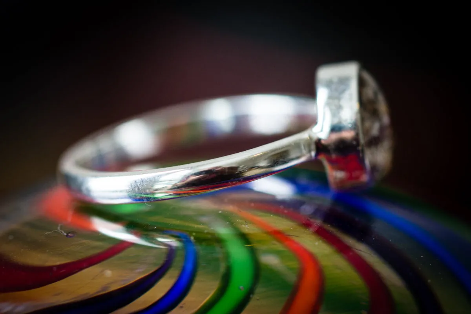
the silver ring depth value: 40 mm
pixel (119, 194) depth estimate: 39 mm
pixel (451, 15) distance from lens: 58 mm
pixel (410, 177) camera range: 56 mm
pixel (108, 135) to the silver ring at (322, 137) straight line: 27 mm
